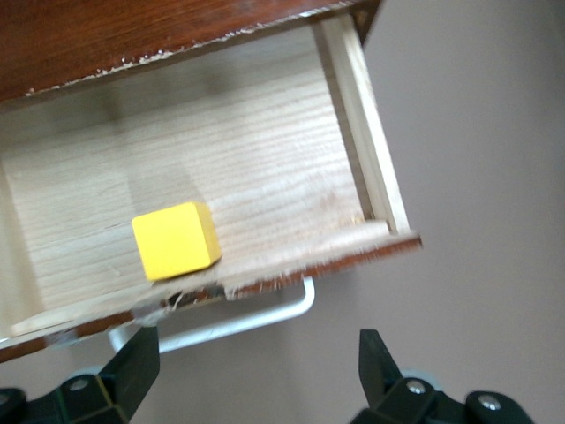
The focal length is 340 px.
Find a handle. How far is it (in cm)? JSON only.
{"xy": [256, 318], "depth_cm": 27.3}
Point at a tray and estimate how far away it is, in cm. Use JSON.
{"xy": [265, 159], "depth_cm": 30.2}
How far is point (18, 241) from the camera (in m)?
0.295
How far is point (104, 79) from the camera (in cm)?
22.1
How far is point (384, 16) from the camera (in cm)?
41.7
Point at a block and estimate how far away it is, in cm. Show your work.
Pixel: (175, 240)
Endpoints: (167, 208), (186, 274)
Span in the image = sqrt((186 - 167)**2 + (274 - 208)**2) = 69 px
True span ~ 5.1 cm
Distance from the camera = focal length * true span / span in the image = 340 * 5.1 / 69 = 25.1 cm
